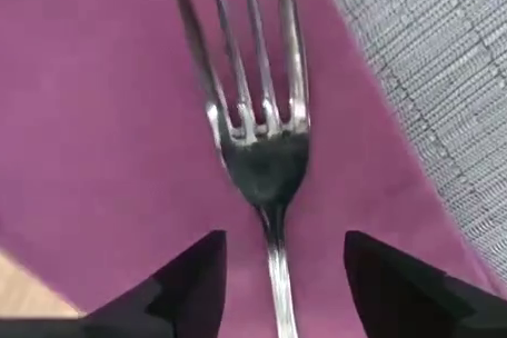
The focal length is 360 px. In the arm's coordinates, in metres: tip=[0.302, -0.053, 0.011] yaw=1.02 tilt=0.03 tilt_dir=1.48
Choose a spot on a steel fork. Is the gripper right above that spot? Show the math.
Steel fork: pixel (267, 171)
Where the gripper would land: (288, 235)
Error right in the picture ≈ -0.007 m
Error up in the picture ≈ 0.021 m
Picture right, in the arm's axes = (cos(yaw), sin(yaw)) = (cos(1.02), sin(1.02)) = (0.523, 0.852)
Picture up, in the arm's axes = (-sin(yaw), cos(yaw)) = (-0.852, 0.523)
Move = error right × picture right + error up × picture up = -0.007 × (0.523, 0.852) + 0.021 × (-0.852, 0.523) = (-0.022, 0.005) m
Target = tip + move = (0.302, -0.053) + (-0.022, 0.005) = (0.280, -0.048) m
Distance to move = √((-0.022)² + 0.005²) = 0.023 m
Lined up (within 0.02 m)? 0.023 ≥ 0.02, so no
